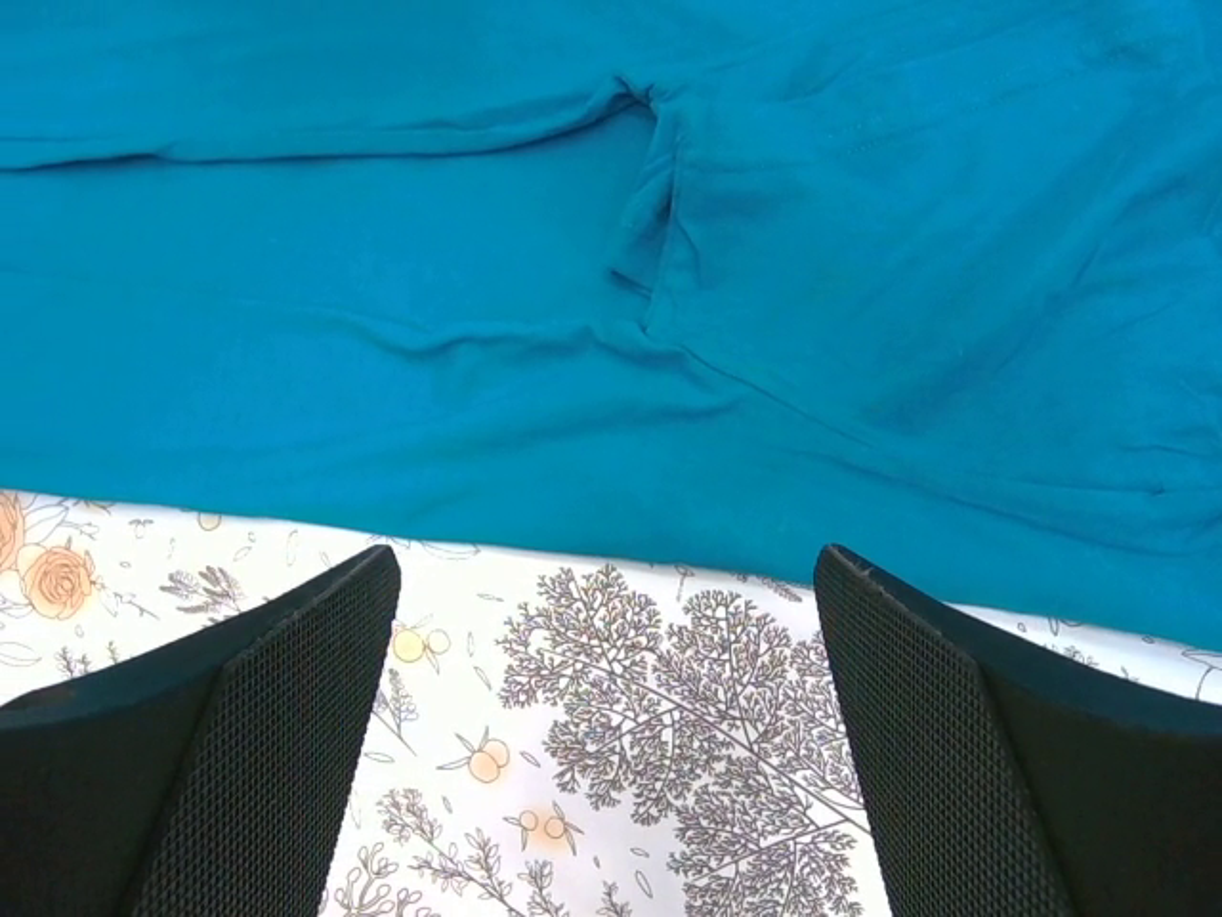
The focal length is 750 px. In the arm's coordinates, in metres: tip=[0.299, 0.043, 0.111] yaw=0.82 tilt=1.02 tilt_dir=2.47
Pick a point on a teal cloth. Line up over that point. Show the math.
Teal cloth: at (718, 285)
Spot straight below the gripper: (647, 567)
Offset right in the image ≈ 0.025 m
Offset up in the image ≈ 0.090 m
Image right, in the arm's axes = (cos(yaw), sin(yaw)) = (cos(0.82), sin(0.82)) = (0.682, 0.731)
Image up, in the arm's axes = (-sin(yaw), cos(yaw)) = (-0.731, 0.682)
Move = offset right × image right + offset up × image up = 0.025 × (0.682, 0.731) + 0.090 × (-0.731, 0.682) = (-0.049, 0.080) m
Goal = tip + move = (0.299, 0.043) + (-0.049, 0.080) = (0.250, 0.123) m
Distance to move = √((-0.049)² + 0.080²) = 0.094 m
Lined up to begin with (within 0.02 m)? 0.094 ≥ 0.02, so no
